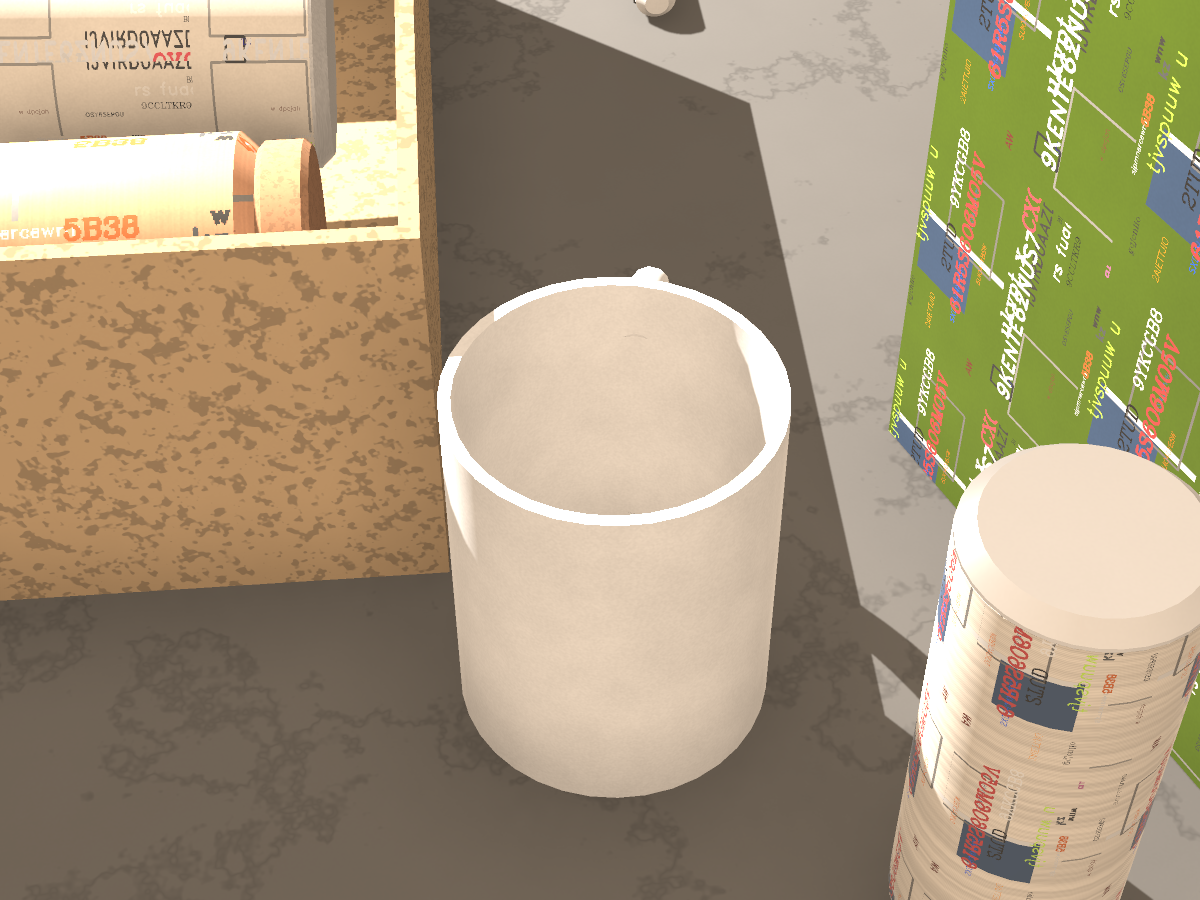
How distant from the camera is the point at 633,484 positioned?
532mm

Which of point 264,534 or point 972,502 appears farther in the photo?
point 264,534

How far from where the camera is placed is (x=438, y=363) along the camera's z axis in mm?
569

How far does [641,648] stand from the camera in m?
0.459

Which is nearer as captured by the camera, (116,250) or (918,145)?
(116,250)

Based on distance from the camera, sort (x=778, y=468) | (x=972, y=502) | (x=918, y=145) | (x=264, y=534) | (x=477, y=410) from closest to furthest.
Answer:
1. (x=972, y=502)
2. (x=778, y=468)
3. (x=477, y=410)
4. (x=264, y=534)
5. (x=918, y=145)

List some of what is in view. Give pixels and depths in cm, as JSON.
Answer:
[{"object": "mug", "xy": [611, 600], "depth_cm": 44.6}]

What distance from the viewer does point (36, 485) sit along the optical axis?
515mm

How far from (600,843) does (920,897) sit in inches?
3.23

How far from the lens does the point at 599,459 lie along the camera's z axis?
1.722ft

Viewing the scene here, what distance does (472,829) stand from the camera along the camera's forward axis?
495 mm

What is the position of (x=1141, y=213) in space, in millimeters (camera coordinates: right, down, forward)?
(120, -52, 442)

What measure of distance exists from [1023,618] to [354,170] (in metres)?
0.362

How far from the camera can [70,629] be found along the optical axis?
1.769 ft

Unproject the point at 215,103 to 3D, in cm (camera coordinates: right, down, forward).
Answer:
(-11.2, -10.1, 58.0)

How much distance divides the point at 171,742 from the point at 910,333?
0.749ft

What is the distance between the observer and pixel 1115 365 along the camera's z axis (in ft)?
1.547

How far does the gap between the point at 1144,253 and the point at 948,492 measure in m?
0.136
